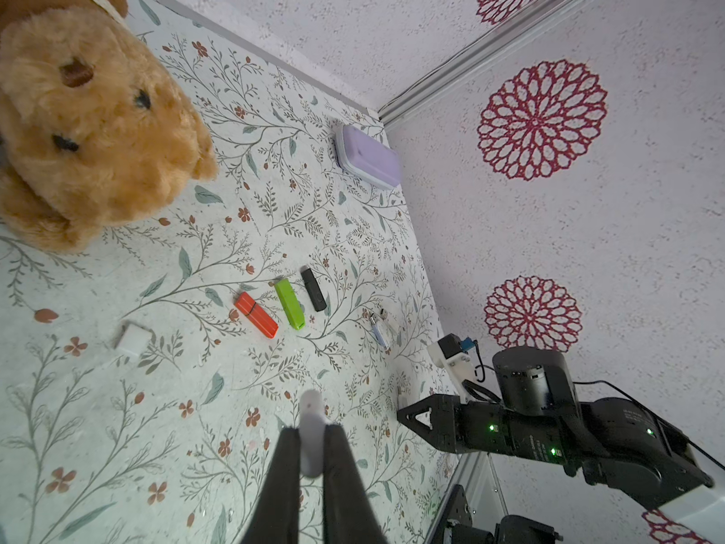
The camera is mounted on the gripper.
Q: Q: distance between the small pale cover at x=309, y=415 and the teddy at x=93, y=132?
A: 0.18 meters.
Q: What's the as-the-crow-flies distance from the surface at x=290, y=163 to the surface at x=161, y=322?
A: 0.26 meters.
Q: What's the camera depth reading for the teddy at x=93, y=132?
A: 0.15 meters.
